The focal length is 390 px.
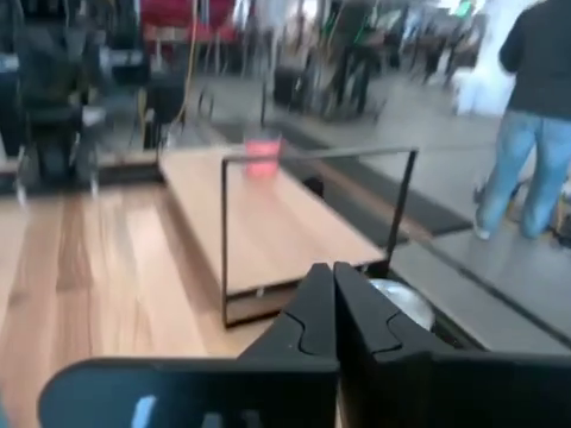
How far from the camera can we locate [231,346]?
1.230 ft

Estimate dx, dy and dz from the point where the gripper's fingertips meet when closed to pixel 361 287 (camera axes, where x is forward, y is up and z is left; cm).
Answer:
(-2.3, 0.3, -0.6)

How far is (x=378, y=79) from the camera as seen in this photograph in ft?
15.199

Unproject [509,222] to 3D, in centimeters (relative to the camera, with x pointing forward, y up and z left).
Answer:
(253.5, -6.0, -149.1)

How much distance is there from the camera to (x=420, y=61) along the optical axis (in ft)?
15.033

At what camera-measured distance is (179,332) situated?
0.386 m

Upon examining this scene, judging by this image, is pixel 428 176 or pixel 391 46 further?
pixel 391 46

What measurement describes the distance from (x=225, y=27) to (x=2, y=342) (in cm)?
439.2

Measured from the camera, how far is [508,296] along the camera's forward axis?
178.7 cm

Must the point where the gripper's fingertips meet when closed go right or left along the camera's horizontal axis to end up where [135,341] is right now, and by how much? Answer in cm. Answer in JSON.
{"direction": "left", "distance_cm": 15.7}

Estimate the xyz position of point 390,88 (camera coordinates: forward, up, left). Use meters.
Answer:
(4.703, 1.536, -1.291)

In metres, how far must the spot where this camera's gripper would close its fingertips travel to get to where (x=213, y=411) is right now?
0.077

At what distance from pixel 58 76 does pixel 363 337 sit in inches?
16.68

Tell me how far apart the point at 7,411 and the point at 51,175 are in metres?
0.448

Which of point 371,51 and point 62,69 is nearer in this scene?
point 62,69

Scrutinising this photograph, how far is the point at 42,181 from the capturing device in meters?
0.634

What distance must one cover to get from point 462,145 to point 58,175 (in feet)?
13.664

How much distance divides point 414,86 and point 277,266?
190.85 inches

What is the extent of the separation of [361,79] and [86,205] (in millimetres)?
4382

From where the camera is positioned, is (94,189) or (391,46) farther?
(391,46)

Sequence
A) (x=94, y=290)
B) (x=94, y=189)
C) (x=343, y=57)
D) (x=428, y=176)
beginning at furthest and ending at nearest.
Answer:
(x=343, y=57) → (x=428, y=176) → (x=94, y=189) → (x=94, y=290)

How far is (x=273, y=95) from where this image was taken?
4.567 meters

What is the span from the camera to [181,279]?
0.464 meters

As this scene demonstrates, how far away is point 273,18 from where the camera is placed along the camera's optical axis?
4.164m

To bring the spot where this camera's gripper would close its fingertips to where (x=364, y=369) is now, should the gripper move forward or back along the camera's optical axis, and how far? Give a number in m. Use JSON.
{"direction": "back", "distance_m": 0.043}

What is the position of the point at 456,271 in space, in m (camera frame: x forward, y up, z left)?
(1.947, -0.294, -0.870)

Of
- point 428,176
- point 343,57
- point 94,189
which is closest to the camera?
point 94,189
